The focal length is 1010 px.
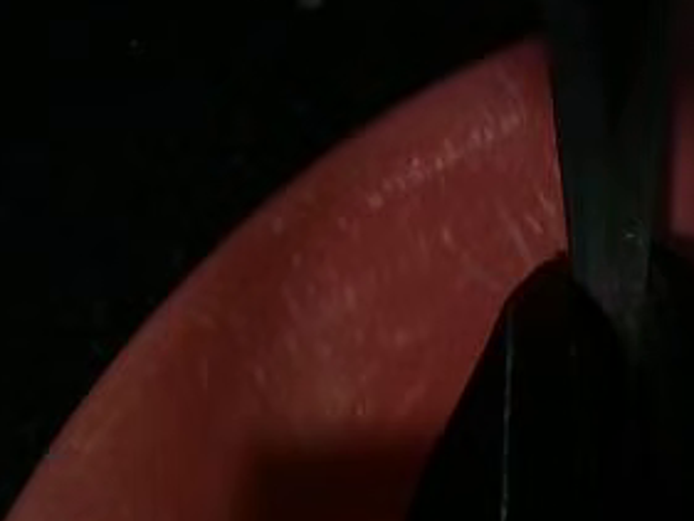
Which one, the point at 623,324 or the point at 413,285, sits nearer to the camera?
the point at 623,324

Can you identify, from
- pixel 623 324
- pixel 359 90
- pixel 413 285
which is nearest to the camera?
pixel 623 324

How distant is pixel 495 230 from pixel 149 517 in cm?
5.0

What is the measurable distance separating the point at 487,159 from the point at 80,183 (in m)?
0.09

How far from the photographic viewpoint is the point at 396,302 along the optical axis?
0.12 meters

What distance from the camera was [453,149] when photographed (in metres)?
0.12

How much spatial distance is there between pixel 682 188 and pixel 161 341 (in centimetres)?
6.2

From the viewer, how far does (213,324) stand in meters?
0.12

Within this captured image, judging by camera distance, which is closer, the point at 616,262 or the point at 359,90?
the point at 616,262

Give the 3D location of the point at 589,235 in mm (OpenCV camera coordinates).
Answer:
(25, -2, 101)

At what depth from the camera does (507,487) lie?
7.4 cm

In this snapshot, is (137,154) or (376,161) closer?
(376,161)

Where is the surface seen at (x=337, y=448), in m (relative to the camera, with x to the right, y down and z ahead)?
(-0.001, 0.021, 0.120)

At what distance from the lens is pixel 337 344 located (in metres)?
0.12

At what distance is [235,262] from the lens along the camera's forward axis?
4.76 inches

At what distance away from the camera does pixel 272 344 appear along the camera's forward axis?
12.1 cm

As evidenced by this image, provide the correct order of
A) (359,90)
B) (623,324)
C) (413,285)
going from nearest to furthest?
(623,324), (413,285), (359,90)

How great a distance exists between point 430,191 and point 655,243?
28mm

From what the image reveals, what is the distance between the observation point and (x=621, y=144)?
3.97 inches

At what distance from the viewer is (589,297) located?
9.4 centimetres

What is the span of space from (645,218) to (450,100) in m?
0.03

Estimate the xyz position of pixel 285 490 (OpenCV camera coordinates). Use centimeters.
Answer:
(-0.7, 2.6, 12.1)

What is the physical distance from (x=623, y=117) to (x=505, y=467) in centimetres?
4.3
